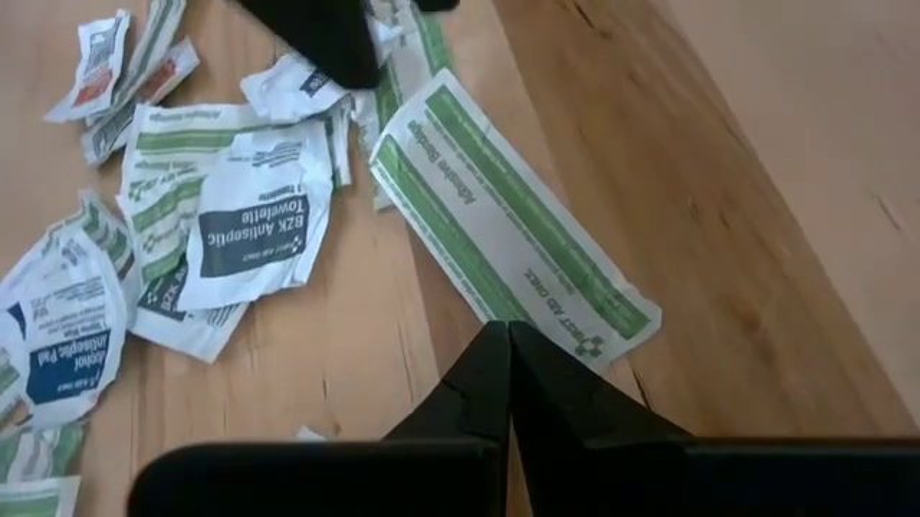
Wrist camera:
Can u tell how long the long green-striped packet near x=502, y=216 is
I'd guess 9.0 centimetres.
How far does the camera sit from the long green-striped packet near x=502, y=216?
I'd estimate 12.4 centimetres.
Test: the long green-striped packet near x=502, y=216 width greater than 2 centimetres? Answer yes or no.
Yes
